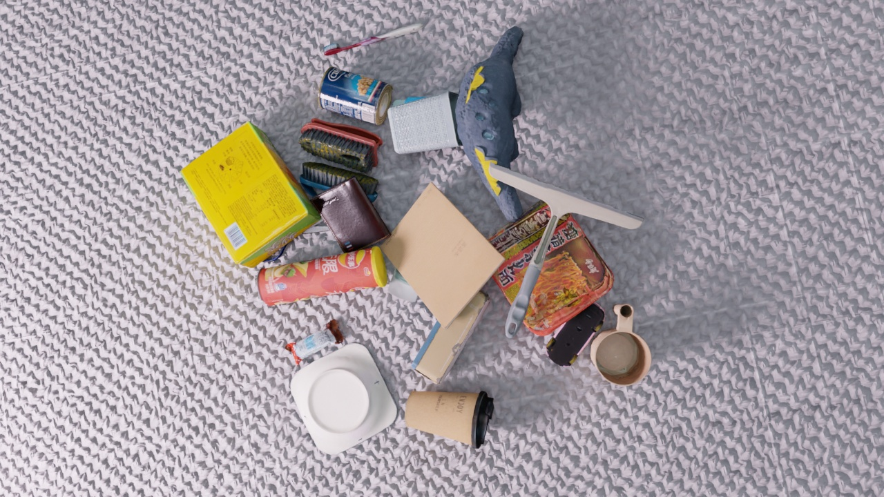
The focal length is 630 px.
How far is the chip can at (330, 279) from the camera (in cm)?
109.9
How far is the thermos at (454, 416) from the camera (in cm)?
104.9
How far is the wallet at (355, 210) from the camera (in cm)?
109.2
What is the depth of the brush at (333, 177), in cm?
111.5
